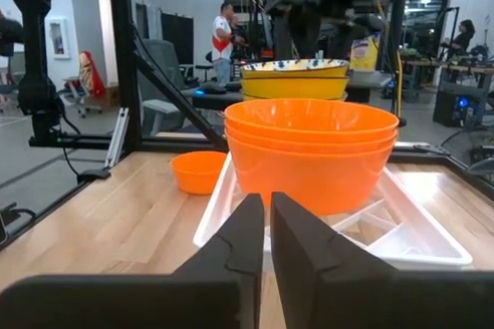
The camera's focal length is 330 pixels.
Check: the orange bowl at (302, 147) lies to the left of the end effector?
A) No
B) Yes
A) No
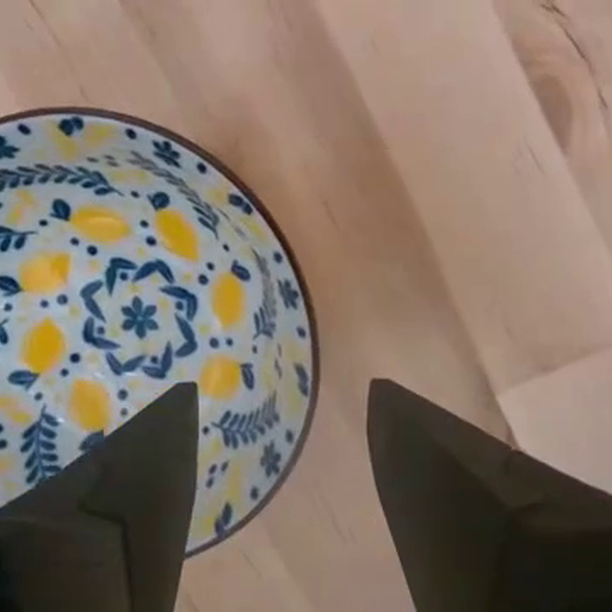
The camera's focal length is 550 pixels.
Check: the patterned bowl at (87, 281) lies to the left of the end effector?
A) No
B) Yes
B) Yes
